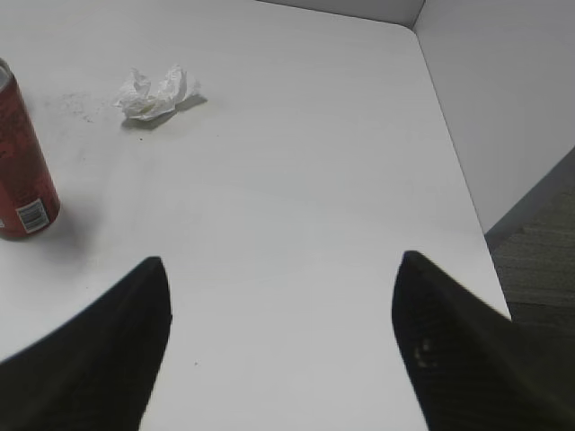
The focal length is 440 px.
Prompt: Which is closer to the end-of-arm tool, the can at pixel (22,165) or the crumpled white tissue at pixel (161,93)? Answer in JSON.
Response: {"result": "can"}

